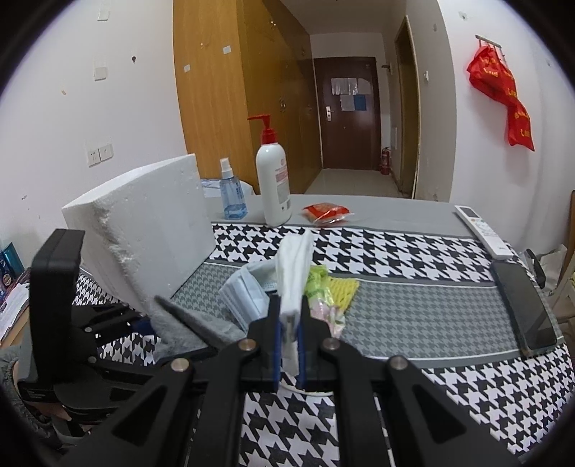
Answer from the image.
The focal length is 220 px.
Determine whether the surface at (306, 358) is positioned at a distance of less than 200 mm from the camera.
Yep

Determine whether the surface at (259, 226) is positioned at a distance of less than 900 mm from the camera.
Yep

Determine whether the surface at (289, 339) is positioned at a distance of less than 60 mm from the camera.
Nope

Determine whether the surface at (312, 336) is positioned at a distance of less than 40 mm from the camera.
Nope

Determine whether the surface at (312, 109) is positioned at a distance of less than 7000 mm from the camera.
Yep

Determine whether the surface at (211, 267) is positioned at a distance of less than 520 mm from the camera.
Yep

